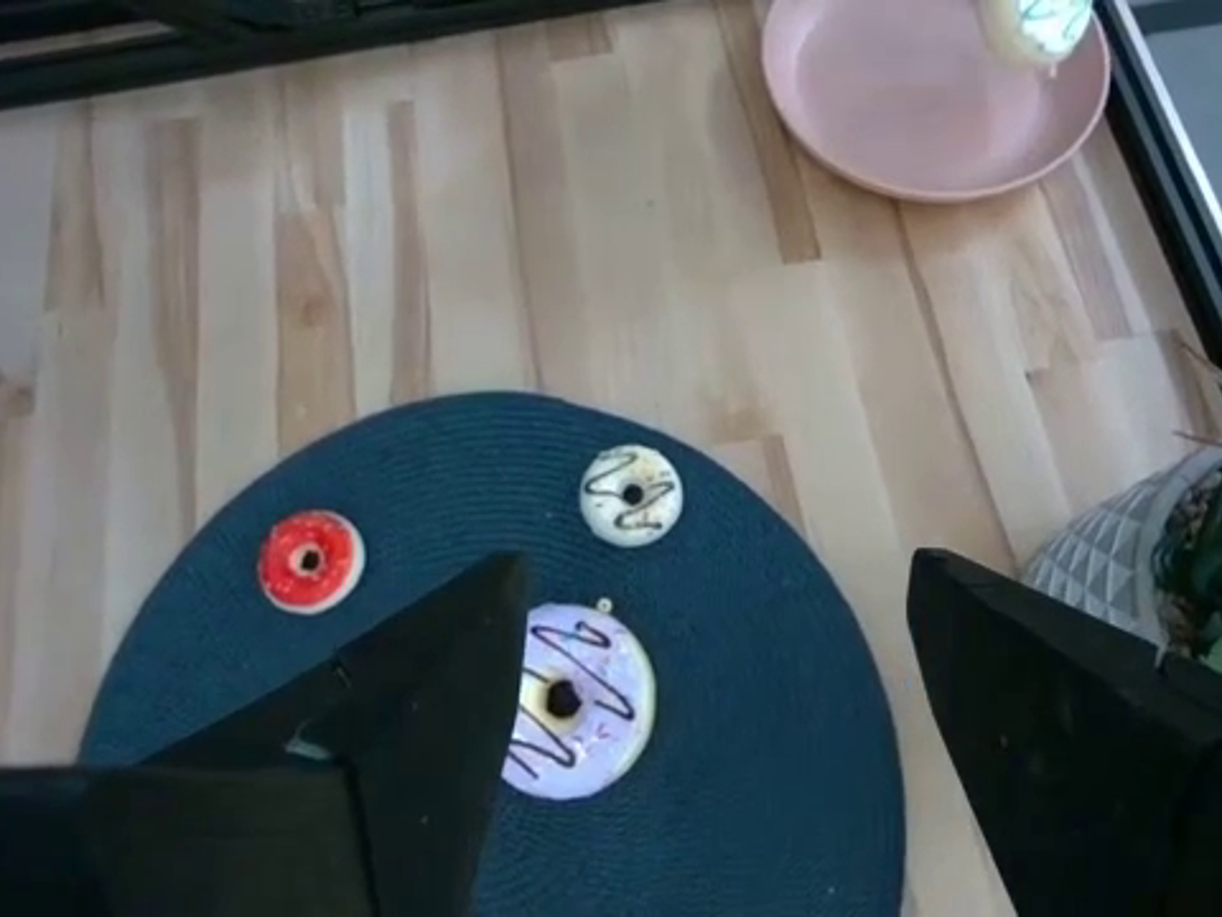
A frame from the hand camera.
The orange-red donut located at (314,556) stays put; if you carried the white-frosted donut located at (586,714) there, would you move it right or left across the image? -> left
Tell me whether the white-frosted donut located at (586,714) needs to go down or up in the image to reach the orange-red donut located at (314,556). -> up
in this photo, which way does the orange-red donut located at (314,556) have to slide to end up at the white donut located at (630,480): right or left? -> right
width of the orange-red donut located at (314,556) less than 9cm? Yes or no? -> Yes.
